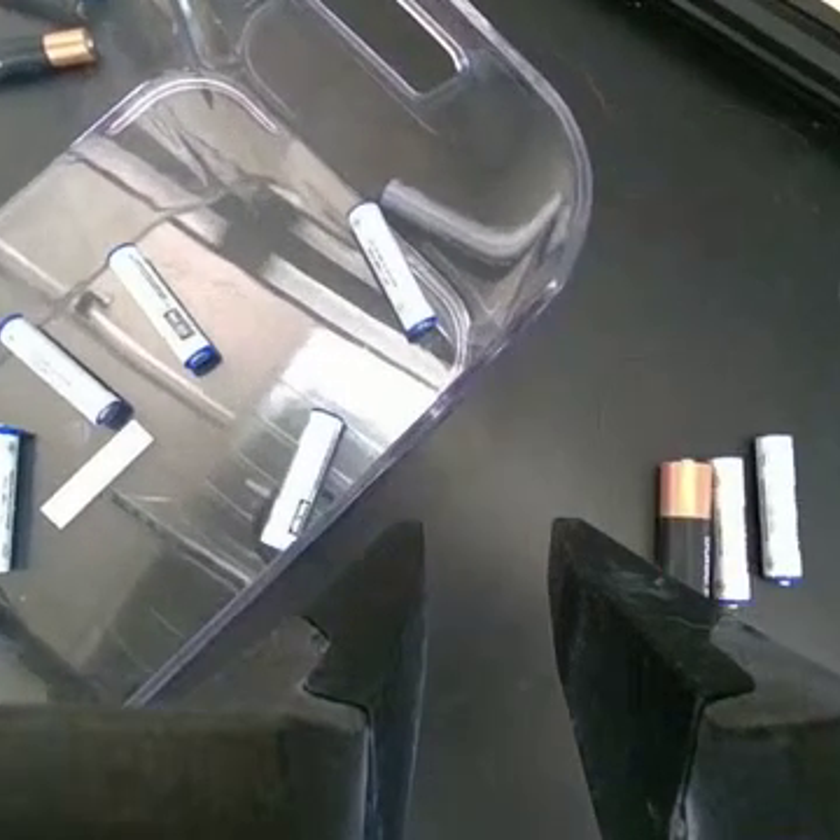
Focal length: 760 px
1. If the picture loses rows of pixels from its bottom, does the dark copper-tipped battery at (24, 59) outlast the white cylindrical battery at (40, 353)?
yes
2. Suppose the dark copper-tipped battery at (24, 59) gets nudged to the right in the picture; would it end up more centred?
yes
